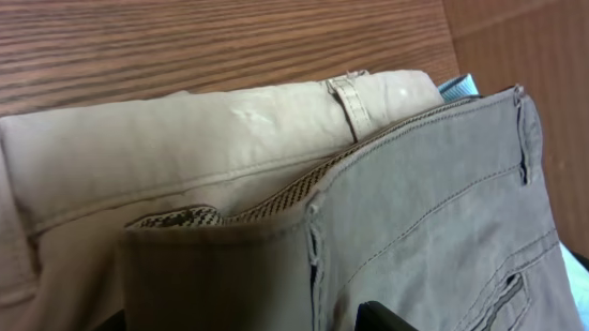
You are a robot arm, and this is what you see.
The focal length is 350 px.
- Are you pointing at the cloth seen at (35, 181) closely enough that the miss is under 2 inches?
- no
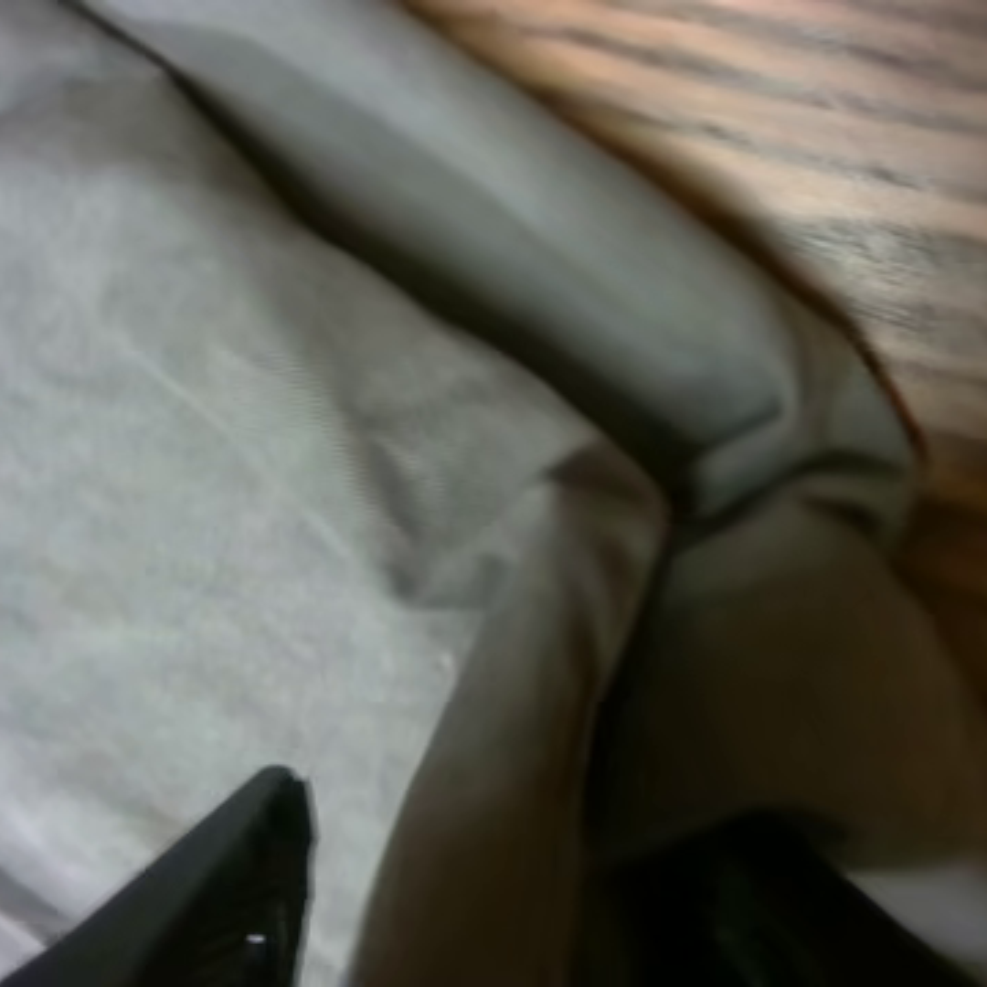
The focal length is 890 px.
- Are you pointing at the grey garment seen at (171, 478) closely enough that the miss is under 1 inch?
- no
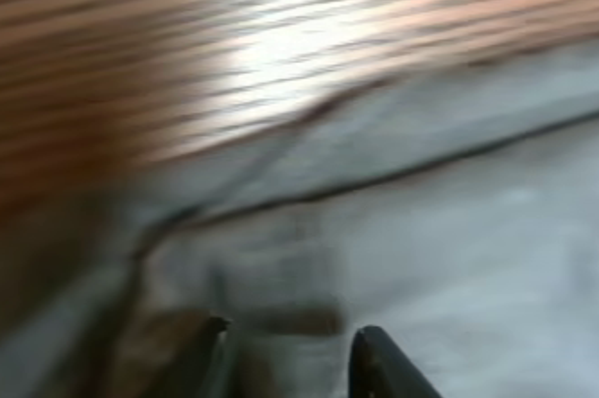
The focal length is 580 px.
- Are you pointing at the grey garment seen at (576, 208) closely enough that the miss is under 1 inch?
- no
